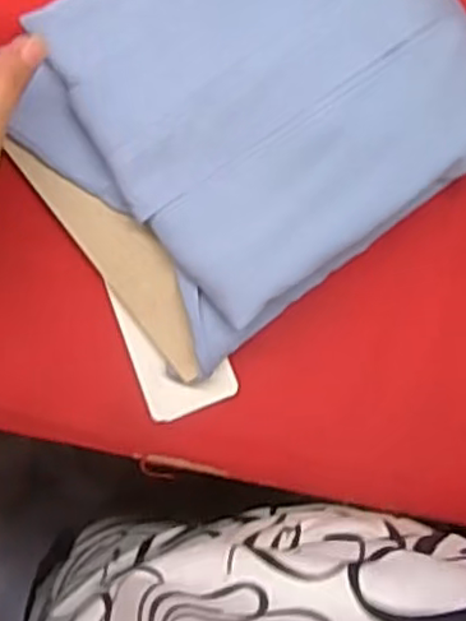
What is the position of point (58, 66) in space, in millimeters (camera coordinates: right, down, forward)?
(-92, -128, 390)

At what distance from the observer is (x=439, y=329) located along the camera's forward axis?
441 millimetres

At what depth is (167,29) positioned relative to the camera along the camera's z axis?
0.38m

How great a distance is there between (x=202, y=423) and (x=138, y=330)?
0.06 m

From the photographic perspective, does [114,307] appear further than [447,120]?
Yes

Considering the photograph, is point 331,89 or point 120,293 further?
point 120,293

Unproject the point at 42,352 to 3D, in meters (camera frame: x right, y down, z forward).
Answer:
(-0.101, 0.020, 0.423)

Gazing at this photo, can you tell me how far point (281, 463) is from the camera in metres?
0.44

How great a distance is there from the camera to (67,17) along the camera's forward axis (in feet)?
1.27

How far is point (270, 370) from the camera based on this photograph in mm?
433

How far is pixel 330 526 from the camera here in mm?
387

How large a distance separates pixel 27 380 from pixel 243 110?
0.18 metres

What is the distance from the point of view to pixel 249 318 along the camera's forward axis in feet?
1.29

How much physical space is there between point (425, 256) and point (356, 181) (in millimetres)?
75

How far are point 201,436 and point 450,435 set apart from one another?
144 millimetres

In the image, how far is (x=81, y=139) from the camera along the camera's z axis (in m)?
0.40

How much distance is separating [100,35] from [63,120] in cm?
4.9

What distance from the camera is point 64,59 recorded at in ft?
1.28

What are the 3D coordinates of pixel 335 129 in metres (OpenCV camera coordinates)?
(0.053, -0.094, 0.381)

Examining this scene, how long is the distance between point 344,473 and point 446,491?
6.1cm

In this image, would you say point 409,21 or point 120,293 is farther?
point 120,293
